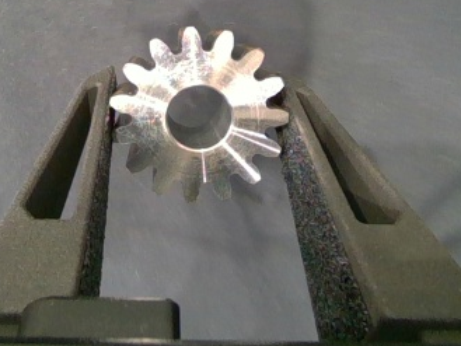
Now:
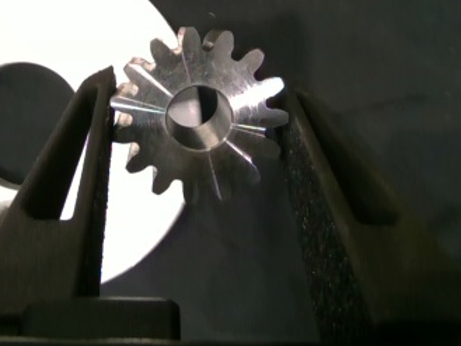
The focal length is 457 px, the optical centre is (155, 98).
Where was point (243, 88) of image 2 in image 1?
moved
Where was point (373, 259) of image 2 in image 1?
on the gripper
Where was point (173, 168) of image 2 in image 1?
moved
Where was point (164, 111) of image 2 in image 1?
moved
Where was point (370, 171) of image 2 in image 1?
on the gripper
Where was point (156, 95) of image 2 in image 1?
moved
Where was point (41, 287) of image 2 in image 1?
on the gripper
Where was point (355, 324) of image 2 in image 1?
on the gripper
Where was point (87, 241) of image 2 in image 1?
on the gripper
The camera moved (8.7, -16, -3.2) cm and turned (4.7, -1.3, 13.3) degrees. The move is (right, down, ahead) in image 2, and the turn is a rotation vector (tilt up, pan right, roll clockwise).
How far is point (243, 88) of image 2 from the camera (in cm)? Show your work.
Match in image 1: it moved, so can't triangulate
Depth ≈ 10.6 cm
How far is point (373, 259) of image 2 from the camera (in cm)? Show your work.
Match in image 1: it moves with the camera, so can't triangulate
Depth ≈ 7.1 cm
